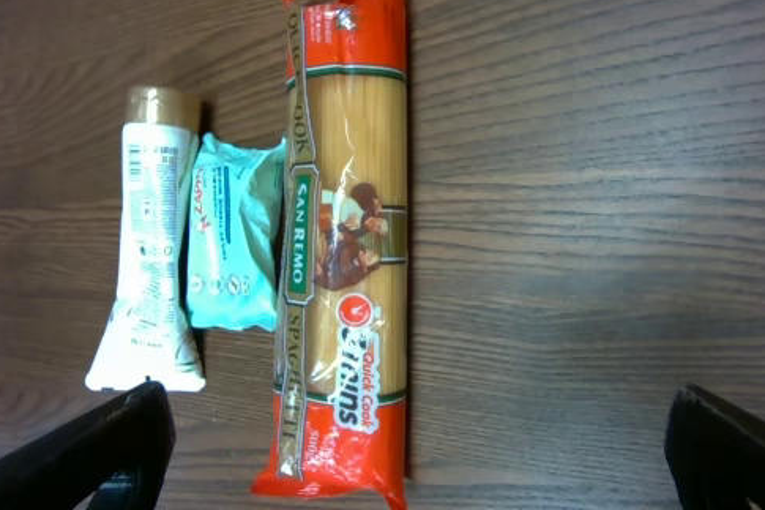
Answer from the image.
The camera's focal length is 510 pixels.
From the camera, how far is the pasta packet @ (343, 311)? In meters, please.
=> 0.281
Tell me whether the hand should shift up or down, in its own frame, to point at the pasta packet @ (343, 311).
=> down
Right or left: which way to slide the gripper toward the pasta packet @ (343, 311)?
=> left
